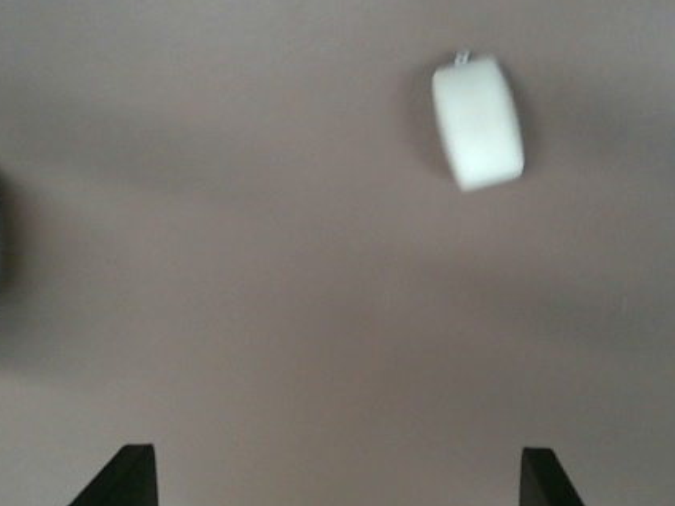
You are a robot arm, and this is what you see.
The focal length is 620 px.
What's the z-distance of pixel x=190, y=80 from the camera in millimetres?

around 344 mm

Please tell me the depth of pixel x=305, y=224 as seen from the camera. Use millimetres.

around 363 mm

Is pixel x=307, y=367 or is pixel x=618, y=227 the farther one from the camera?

pixel x=307, y=367

